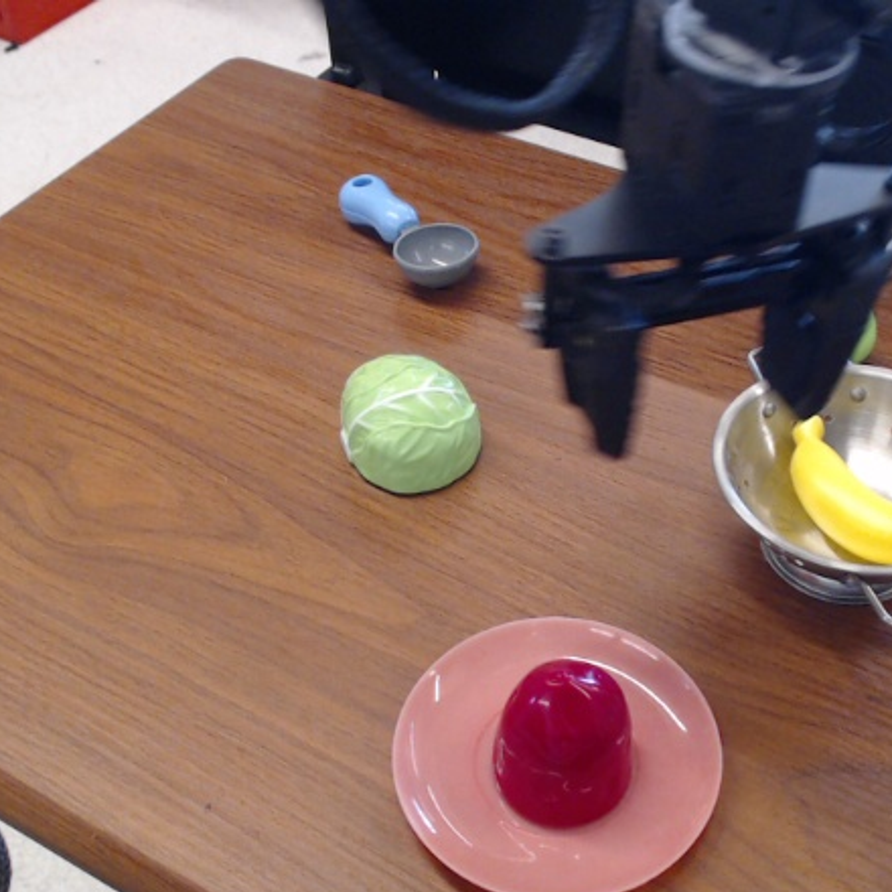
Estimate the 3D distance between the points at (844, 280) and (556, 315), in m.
0.073
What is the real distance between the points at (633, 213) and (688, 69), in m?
0.043
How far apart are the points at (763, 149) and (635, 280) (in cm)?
4.8
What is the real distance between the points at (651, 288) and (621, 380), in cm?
2.3
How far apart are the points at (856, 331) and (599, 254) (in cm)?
7.9
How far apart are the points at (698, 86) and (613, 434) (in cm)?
9.1
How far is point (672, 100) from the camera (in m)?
0.276
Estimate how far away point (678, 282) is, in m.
0.302
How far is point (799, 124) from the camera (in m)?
0.265
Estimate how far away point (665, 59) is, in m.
0.274
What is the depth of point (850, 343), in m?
0.319
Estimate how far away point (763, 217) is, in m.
0.281
